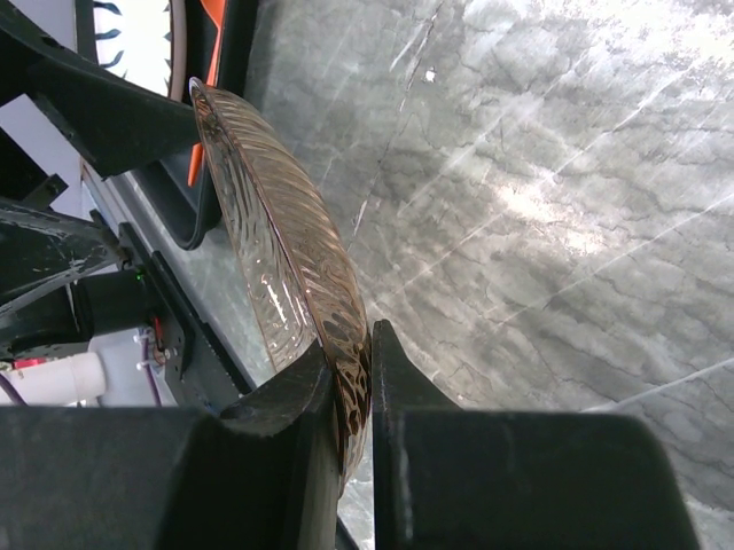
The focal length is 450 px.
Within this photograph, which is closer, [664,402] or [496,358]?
[664,402]

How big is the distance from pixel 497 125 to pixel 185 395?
42.3 cm

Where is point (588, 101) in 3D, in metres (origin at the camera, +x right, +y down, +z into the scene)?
(0.066, -0.053, 0.139)

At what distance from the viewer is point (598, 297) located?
14.6cm

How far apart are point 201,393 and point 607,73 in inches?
16.26

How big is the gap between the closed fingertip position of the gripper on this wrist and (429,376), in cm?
7.2

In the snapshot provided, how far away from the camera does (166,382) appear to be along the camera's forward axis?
0.50 m

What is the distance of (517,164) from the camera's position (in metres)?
0.16

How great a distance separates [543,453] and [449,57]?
171mm

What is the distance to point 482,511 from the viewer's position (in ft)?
0.10

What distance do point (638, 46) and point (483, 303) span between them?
98 millimetres

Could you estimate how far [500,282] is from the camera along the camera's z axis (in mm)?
172

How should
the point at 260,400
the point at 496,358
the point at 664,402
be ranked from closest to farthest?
the point at 260,400, the point at 664,402, the point at 496,358

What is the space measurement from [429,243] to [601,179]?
7.5cm

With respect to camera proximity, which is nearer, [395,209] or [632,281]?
[632,281]

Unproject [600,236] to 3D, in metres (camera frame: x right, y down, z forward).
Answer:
(0.072, -0.012, 0.143)

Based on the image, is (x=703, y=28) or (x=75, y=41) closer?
(x=703, y=28)

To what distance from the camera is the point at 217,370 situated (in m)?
0.39

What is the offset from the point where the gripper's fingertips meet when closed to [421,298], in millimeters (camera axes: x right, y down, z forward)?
(26, -7, 54)

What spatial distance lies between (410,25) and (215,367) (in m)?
0.32

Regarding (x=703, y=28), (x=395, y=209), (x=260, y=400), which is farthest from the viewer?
(x=395, y=209)

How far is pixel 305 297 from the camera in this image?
118 mm

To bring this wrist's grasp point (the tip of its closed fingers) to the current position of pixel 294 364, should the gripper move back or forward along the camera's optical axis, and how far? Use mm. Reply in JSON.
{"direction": "back", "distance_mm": 48}

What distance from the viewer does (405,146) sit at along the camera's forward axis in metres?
0.20

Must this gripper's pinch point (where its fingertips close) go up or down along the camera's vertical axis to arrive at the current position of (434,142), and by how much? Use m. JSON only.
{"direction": "up", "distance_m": 0.072}

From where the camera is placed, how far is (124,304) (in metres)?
0.44

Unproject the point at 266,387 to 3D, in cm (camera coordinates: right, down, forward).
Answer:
(-2.1, 2.3, 8.8)
